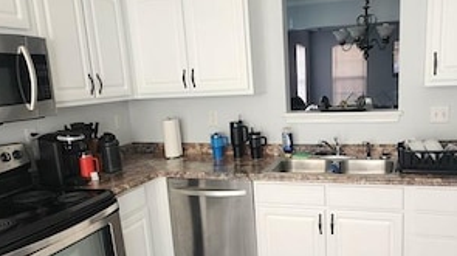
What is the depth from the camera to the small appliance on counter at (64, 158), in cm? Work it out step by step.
Edges: (61, 130), (61, 186)
Physical size across the line of sight ≈ 31.4 cm
Apparent size = 186 - 130 = 56 px
Focal length ≈ 410 px
Depth = focal length × physical size / apparent size = 410 × 31.4 / 56 = 229.9 cm
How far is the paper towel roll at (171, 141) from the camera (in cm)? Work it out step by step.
Edges: (169, 117), (174, 159)
Physical size across the line of sight ≈ 30.6 cm
Apparent size = √((174 - 169)² + (159 - 117)²) = 42 px
Depth = focal length × physical size / apparent size = 410 × 30.6 / 42 = 298.7 cm
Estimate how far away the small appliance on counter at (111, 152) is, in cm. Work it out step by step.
Edges: (107, 131), (113, 173)
Physical size across the line of sight ≈ 26.4 cm
Apparent size = √((113 - 107)² + (173 - 131)²) = 42 px
Depth = focal length × physical size / apparent size = 410 × 26.4 / 42 = 257.7 cm
